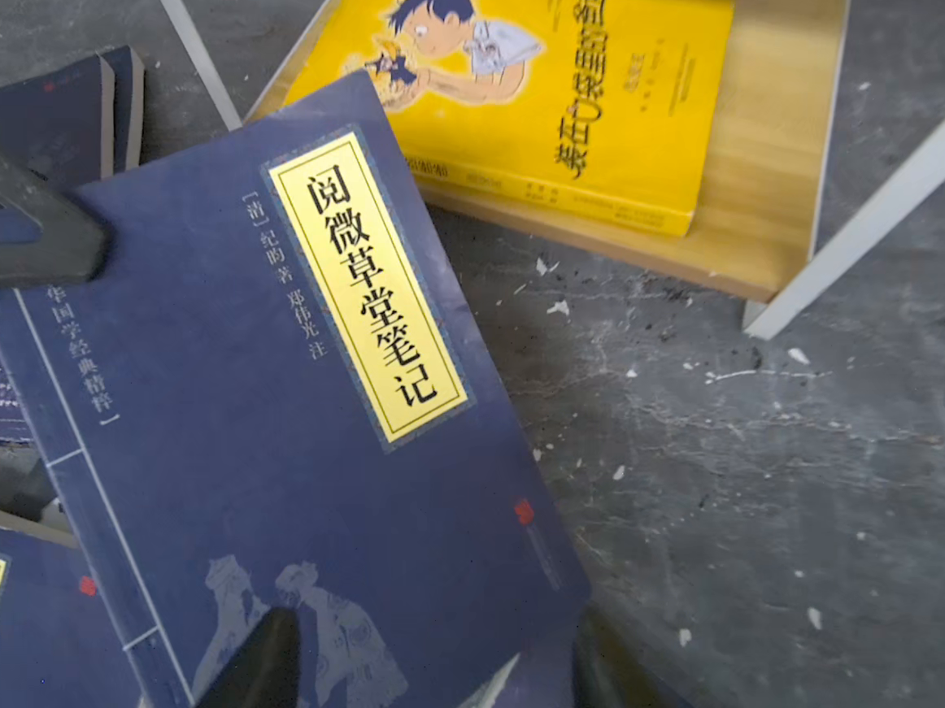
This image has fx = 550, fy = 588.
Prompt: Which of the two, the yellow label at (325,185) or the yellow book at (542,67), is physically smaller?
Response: the yellow label

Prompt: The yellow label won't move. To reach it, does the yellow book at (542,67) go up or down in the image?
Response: down

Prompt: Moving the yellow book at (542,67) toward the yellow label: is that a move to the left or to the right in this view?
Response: left

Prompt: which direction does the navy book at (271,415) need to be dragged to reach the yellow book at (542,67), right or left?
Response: right

